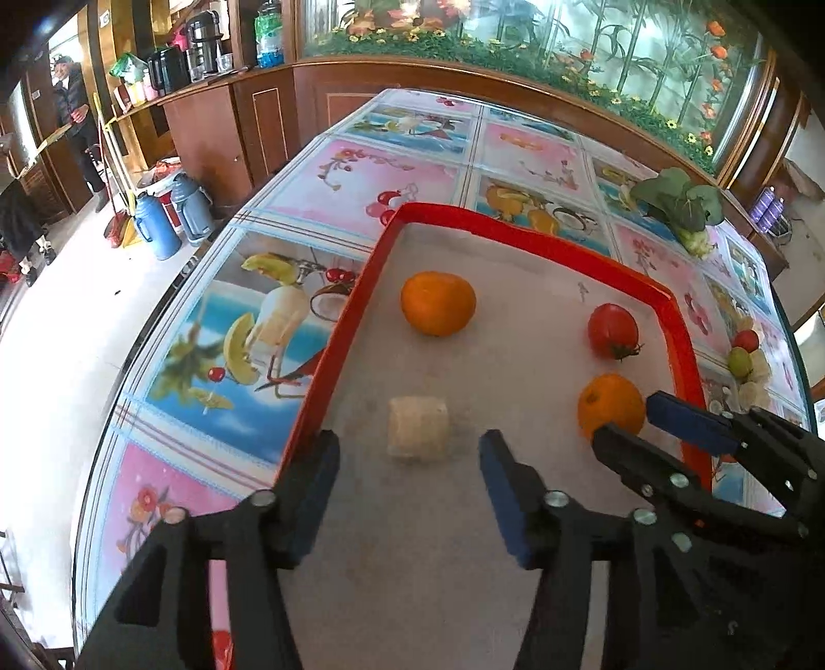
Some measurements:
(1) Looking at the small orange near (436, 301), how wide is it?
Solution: 0.036 m
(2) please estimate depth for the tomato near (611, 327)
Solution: 0.143 m
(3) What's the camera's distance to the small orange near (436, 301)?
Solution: 0.139 m
